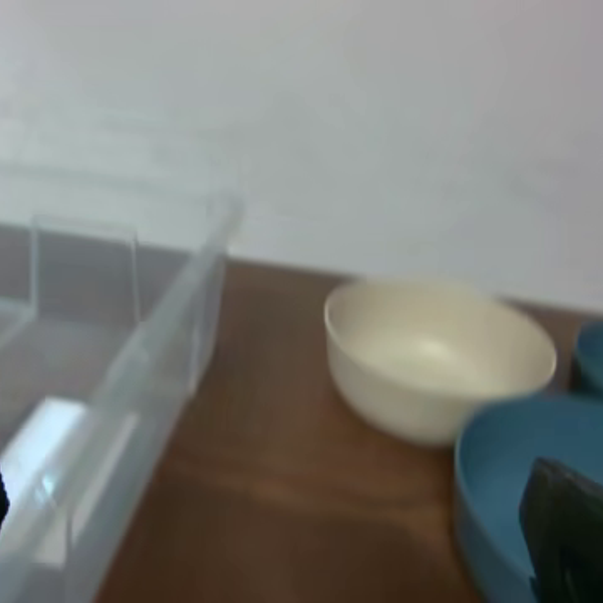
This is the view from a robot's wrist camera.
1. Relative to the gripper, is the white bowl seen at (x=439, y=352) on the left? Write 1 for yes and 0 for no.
0
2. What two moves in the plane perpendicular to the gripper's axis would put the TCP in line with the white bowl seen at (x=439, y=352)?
right: 0.160 meters, then down: 0.170 meters
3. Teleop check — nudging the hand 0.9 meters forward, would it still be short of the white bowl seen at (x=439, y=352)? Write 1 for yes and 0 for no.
0
